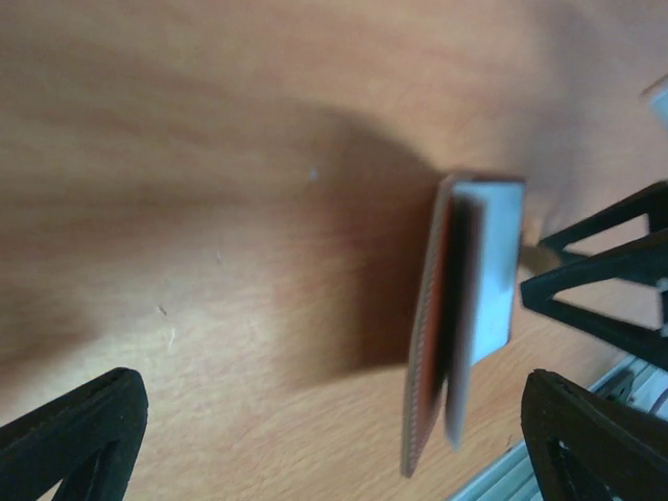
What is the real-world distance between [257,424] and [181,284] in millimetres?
65

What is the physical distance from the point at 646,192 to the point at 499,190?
0.323 feet

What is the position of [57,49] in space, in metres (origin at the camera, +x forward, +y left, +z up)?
(0.096, 0.065, 0.047)

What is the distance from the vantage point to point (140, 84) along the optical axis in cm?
10.8

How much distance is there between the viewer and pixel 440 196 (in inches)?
7.43

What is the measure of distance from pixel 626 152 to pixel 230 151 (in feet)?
1.241

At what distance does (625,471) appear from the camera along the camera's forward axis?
63mm

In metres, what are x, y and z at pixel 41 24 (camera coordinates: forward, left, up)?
(0.093, 0.066, 0.051)

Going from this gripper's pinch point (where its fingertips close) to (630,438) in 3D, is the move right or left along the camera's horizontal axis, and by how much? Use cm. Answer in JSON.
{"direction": "right", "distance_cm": 4.6}

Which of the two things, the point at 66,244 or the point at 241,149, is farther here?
the point at 241,149

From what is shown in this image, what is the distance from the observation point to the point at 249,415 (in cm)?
15.1

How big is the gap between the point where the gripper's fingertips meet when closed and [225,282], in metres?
0.057

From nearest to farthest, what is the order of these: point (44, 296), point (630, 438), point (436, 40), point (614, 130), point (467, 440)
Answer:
point (630, 438), point (44, 296), point (436, 40), point (467, 440), point (614, 130)

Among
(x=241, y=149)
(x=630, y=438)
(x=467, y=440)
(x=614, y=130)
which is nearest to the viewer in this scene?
(x=630, y=438)

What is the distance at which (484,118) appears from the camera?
21.1 cm

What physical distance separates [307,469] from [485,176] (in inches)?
6.69

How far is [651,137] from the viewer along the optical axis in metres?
0.395

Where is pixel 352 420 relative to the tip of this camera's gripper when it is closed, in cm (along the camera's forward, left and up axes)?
(9.2, -0.9, -4.6)

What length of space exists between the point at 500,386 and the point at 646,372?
1.322ft

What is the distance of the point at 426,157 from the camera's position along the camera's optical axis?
18.7 centimetres

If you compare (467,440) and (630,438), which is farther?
(467,440)

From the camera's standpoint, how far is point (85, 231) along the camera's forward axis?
10.6 centimetres

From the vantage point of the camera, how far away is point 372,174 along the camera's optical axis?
6.60 inches

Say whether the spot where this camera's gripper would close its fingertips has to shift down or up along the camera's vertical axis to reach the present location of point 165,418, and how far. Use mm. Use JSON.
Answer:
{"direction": "down", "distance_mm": 21}

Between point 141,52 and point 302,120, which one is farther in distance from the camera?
point 302,120

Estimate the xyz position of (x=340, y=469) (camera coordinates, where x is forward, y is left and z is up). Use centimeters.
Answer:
(18.9, -0.5, -10.3)
